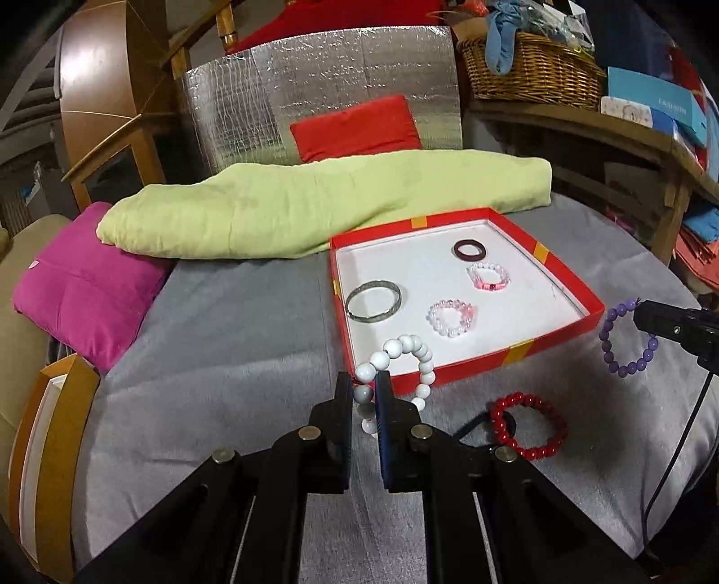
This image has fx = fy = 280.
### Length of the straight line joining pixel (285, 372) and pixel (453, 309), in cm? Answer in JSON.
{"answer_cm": 18.2}

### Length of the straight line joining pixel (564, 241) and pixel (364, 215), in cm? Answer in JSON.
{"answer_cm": 34.6}

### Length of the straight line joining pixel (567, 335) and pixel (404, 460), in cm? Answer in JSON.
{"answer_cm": 23.1}

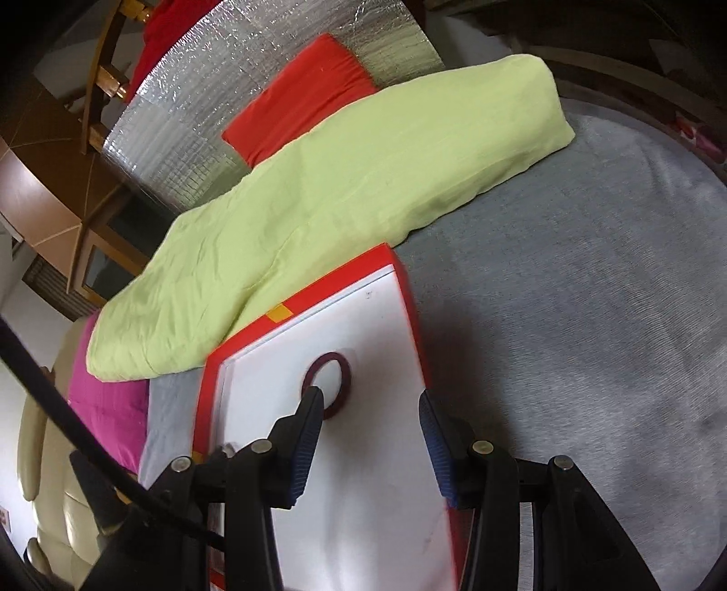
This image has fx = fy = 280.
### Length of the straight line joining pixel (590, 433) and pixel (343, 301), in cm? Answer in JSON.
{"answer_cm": 21.1}

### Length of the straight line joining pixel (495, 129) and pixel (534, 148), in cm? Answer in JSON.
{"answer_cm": 4.6}

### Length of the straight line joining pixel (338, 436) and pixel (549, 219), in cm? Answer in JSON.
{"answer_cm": 23.0}

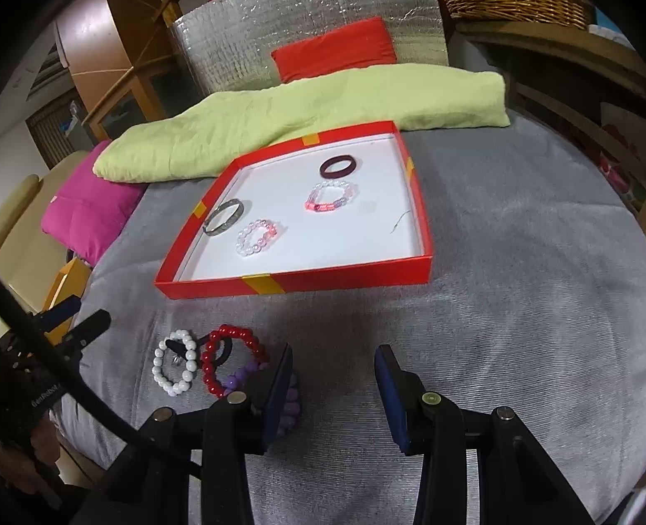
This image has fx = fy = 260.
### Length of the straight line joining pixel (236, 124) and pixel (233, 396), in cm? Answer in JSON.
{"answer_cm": 48.2}

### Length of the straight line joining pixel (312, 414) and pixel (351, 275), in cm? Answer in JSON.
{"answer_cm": 9.8}

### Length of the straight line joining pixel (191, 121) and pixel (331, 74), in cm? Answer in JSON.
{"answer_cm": 35.4}

